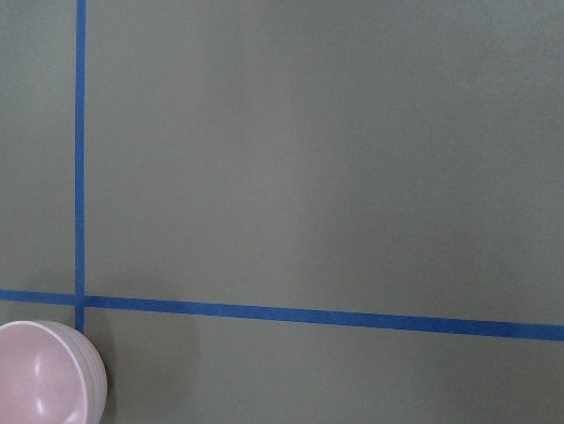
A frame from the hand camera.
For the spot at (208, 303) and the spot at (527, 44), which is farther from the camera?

the spot at (208, 303)

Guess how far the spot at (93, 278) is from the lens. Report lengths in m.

0.439 metres

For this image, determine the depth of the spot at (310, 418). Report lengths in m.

0.377 metres

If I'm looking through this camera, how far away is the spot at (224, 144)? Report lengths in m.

0.400 metres

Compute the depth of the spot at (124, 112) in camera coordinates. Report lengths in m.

0.430 metres

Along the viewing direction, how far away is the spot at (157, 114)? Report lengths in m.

0.419 metres

